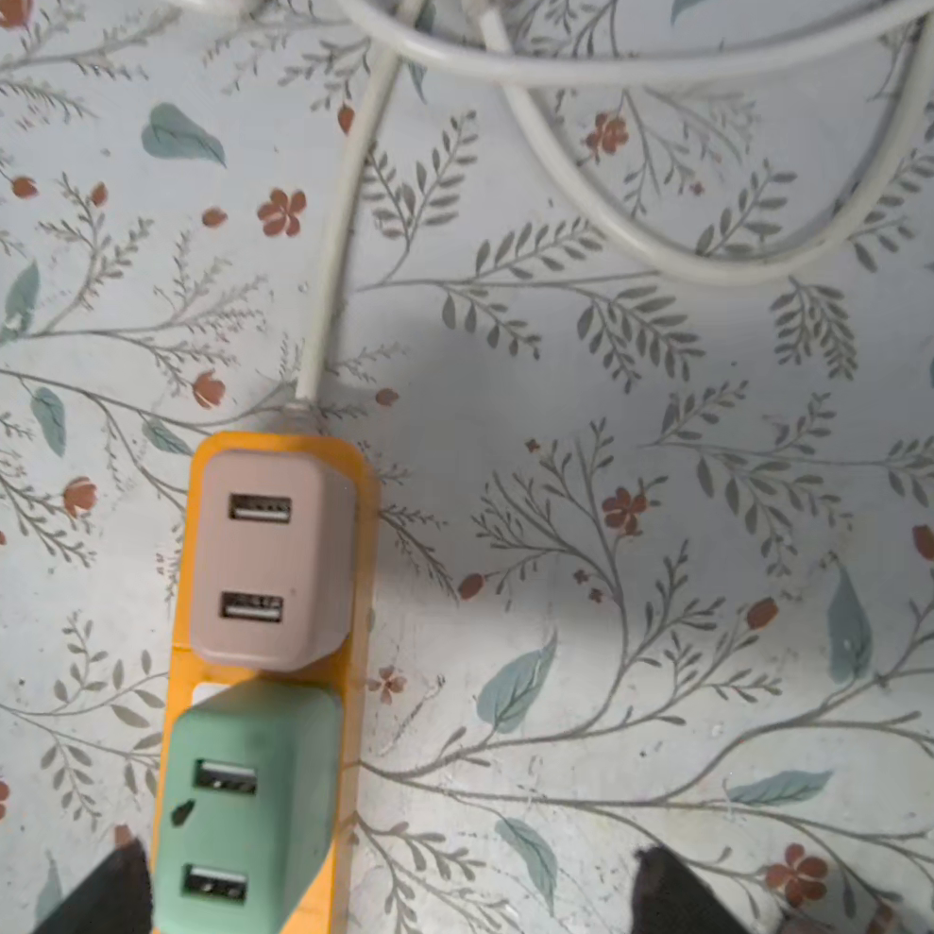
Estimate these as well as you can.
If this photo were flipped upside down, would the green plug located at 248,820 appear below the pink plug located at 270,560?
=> no
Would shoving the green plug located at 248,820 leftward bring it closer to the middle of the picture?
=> no
